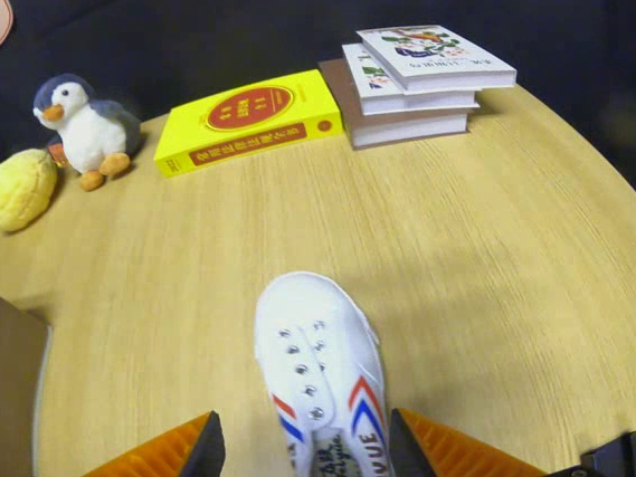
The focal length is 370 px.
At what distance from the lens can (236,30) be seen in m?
0.577

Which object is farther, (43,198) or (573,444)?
(43,198)

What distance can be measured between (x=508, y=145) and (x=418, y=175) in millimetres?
138

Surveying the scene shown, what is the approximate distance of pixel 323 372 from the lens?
0.208 metres

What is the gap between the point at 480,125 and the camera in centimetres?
43.5

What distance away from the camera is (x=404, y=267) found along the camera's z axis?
12.38 inches

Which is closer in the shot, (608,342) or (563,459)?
(563,459)

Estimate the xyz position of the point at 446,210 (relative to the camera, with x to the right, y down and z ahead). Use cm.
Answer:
(12.8, -3.4, 35.0)

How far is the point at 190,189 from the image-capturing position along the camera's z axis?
0.449 metres

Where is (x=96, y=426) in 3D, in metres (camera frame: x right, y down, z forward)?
(-0.204, 0.194, 0.250)

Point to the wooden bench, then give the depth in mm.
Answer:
[501, 256], 301 mm

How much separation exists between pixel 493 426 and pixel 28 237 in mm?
682

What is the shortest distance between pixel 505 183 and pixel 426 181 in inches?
3.54

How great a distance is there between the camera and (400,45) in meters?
0.466

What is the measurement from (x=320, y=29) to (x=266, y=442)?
72.1cm

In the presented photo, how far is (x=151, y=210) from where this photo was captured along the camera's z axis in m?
0.439

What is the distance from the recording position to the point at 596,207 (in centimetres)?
31.6

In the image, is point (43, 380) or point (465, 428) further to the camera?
point (43, 380)
